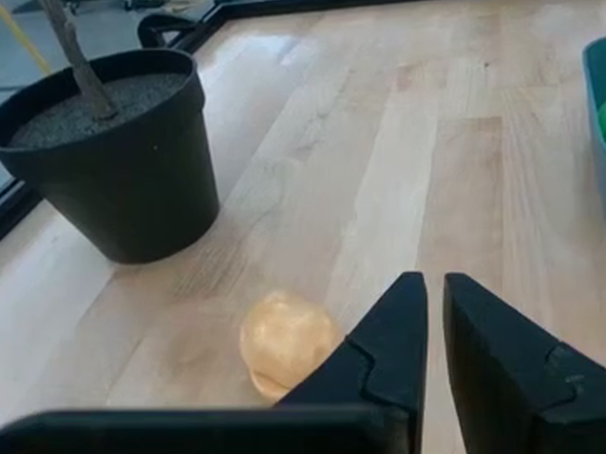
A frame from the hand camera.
Q: the spot at pixel 236,332 vs the spot at pixel 333,187, which is further away
Reply in plain English.
A: As for the spot at pixel 236,332 and the spot at pixel 333,187, the farther away is the spot at pixel 333,187.
Q: depth of the spot at pixel 476,77
Round it. Reply in plain English.
A: From the lens, the spot at pixel 476,77 is about 0.44 metres away.
Q: Looking at this photo, what's the depth of the spot at pixel 528,206? Round it. Reply in plain English.
A: Relative to the camera, the spot at pixel 528,206 sits at a depth of 0.30 metres.
Q: Is the spot at pixel 242,262 less than 0.66 metres away from where the picture was taken? (Y/N)
A: Y
Q: Is the camera more than 0.6 metres away from the spot at pixel 74,391? (Y/N)
A: N
Q: How far away from the viewer does the spot at pixel 373,20 sit? Round it. Reply in plain English.
A: The spot at pixel 373,20 has a depth from the camera of 0.59 metres.
